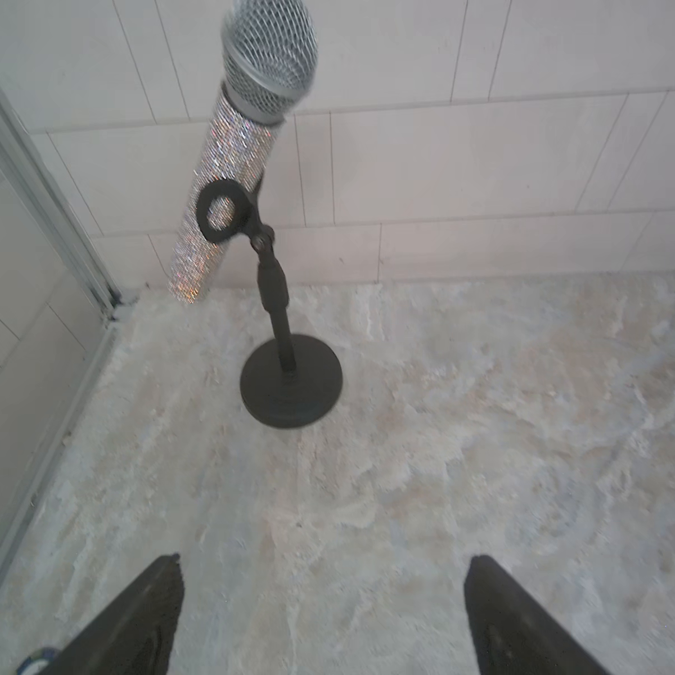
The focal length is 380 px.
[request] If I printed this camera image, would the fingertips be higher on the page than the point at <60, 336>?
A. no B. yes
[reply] A
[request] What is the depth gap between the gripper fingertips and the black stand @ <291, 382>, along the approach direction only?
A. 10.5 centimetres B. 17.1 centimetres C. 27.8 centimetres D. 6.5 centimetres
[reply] C
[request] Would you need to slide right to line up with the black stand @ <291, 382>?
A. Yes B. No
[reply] B
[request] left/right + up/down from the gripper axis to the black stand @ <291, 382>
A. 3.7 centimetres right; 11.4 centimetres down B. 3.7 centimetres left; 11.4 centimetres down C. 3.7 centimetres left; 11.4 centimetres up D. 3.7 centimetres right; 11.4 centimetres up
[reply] B
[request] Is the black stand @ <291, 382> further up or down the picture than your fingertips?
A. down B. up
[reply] B
